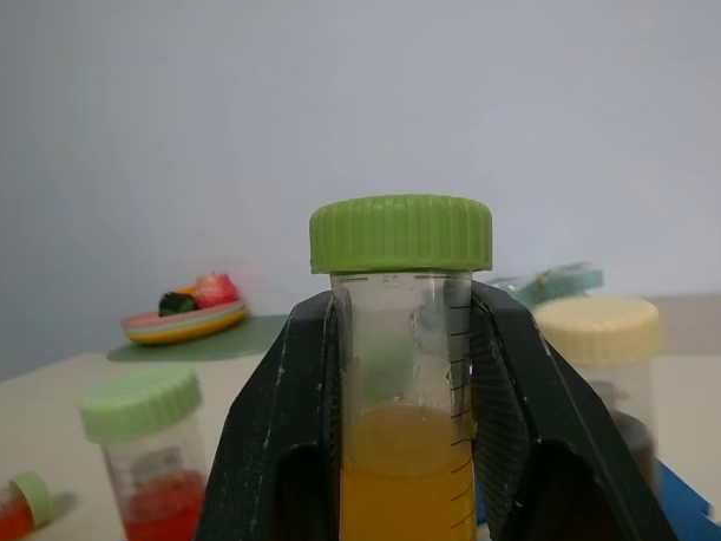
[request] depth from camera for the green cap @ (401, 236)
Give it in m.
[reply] 0.078 meters.
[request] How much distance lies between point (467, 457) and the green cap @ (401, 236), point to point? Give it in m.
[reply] 0.044 meters.
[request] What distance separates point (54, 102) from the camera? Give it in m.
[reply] 0.877 meters.
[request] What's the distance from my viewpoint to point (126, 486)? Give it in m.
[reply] 0.147 meters.
